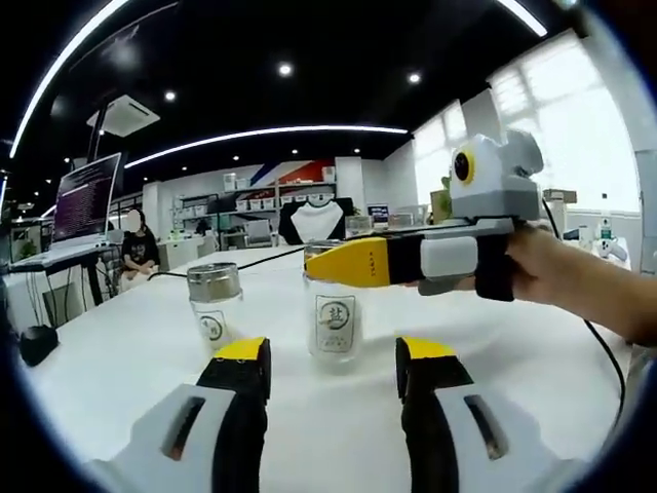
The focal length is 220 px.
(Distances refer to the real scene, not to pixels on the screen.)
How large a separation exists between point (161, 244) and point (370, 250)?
3.622m

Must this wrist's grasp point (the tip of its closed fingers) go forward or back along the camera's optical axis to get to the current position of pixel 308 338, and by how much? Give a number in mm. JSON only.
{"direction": "forward", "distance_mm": 28}

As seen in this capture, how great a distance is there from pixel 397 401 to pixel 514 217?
0.146 metres

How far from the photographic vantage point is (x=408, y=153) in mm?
4301

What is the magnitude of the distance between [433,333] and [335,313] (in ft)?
0.411

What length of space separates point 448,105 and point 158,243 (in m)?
5.160

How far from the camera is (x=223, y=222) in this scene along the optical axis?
138.91 inches

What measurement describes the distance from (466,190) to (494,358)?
0.145 m

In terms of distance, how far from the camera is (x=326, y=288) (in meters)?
0.136

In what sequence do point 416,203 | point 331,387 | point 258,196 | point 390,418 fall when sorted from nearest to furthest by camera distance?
point 390,418, point 331,387, point 416,203, point 258,196

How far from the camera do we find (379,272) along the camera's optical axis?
0.114 meters

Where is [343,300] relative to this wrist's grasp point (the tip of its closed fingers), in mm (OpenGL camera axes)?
(8, 15, -13)

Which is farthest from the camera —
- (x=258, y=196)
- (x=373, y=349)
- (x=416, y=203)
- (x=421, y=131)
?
(x=258, y=196)

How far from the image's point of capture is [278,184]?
5.022m

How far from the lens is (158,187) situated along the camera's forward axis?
4.304 metres

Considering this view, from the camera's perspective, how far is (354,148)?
508.7 cm

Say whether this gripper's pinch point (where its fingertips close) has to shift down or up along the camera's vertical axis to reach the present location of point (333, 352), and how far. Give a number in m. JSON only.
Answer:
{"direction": "down", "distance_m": 0.028}

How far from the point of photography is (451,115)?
265.1cm

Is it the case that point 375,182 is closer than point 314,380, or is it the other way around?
point 314,380

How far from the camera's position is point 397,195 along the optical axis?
16.554 ft

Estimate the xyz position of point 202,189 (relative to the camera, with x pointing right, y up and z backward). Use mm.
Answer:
(-3515, 1476, -4817)

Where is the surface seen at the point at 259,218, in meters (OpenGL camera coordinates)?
(-1.897, 0.672, -5.125)

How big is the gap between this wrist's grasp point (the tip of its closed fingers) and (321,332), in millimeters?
21

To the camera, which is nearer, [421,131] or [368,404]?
[368,404]

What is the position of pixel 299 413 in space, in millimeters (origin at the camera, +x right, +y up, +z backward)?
(-23, -108, -107)

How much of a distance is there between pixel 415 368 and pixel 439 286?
0.071 metres
